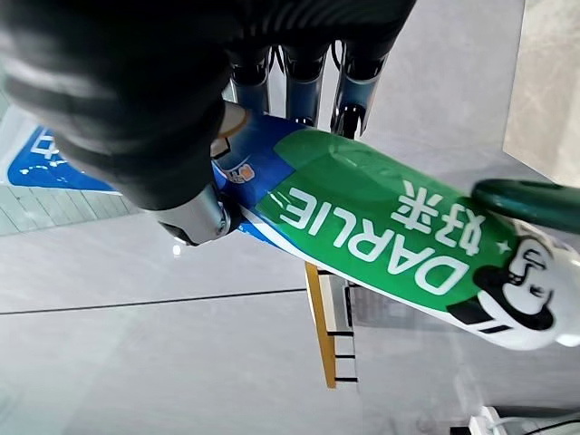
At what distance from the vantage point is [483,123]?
0.31 meters

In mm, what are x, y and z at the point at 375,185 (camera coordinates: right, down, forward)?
(39, -18, 110)

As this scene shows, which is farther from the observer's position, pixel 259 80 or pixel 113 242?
pixel 113 242

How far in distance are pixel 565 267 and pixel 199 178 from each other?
4.81 inches

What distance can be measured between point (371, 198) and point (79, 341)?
0.87m

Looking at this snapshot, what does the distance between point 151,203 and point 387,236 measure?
3.01 inches

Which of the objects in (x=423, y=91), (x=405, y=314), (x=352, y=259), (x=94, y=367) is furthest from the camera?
(x=94, y=367)

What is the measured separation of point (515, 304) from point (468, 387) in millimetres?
570

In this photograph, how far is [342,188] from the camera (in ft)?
0.35

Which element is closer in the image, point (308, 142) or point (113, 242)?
point (308, 142)

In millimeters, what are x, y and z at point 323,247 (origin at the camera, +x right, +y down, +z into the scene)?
(18, 6, 108)

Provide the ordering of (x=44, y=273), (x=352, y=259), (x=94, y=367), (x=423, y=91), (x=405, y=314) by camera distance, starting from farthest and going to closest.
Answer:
(x=94, y=367) → (x=44, y=273) → (x=405, y=314) → (x=423, y=91) → (x=352, y=259)

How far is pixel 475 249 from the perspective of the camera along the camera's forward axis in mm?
96

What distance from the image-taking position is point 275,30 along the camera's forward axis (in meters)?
0.07

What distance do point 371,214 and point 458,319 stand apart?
0.05 metres

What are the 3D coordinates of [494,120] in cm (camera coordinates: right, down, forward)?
(23.7, -12.1, 30.8)

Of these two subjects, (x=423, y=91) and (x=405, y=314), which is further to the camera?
(x=405, y=314)

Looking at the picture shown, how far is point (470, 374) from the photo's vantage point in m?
0.50

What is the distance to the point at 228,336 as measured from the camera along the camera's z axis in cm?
60.1

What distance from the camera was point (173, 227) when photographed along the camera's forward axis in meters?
0.09

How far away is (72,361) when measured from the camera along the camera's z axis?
0.78 metres

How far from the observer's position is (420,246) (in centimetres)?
9.8

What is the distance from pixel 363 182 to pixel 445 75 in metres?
0.28
